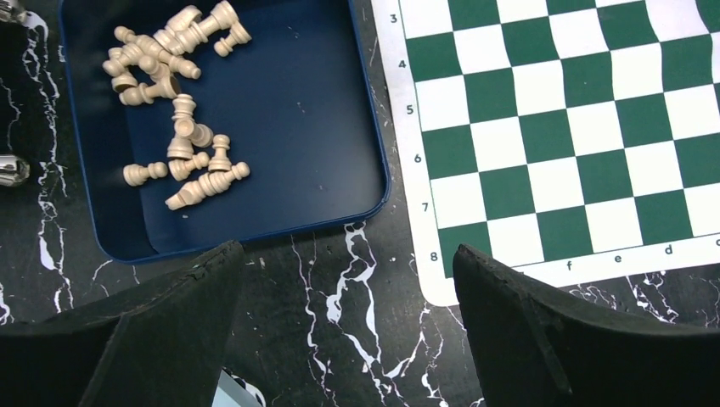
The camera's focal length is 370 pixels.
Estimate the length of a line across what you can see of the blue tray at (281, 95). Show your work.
True size ~ 19.7 cm
Edge pixels: (76, 136), (366, 80)
Size in the image = sqrt((366 - 76)**2 + (136 - 80)**2) = 295 px
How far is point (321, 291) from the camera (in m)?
0.274
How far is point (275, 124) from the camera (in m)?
0.279
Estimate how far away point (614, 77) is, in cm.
27.4
